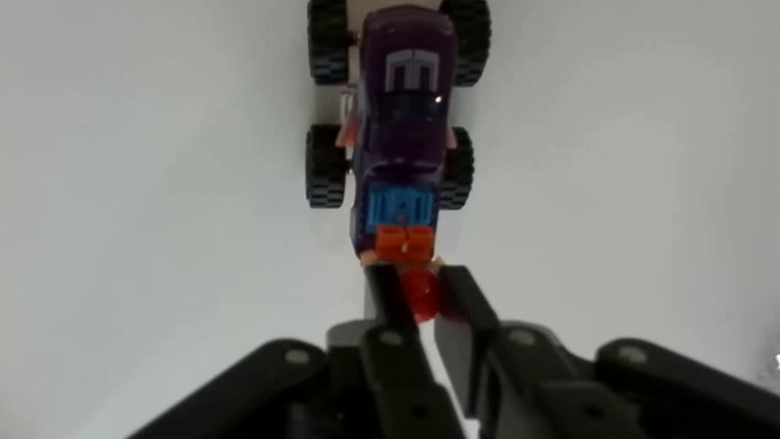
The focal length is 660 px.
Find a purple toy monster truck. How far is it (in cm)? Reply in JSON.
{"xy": [423, 54], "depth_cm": 17.3}
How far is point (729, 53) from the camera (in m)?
0.221
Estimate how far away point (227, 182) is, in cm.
23.1
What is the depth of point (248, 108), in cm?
22.2
